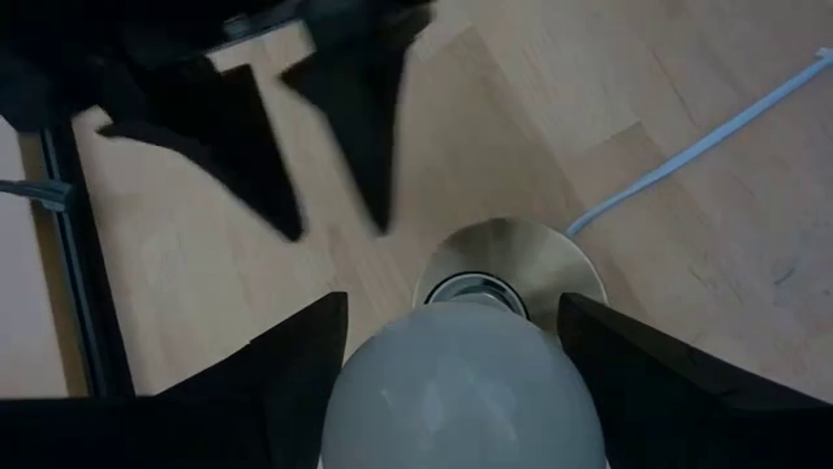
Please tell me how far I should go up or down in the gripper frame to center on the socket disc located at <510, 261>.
down 34 millimeters
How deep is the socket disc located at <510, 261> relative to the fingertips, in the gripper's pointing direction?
about 111 millimeters
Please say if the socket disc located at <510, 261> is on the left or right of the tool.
right
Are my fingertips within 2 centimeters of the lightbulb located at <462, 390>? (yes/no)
no
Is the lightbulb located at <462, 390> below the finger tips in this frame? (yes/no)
yes
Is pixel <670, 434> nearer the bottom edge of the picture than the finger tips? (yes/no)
yes
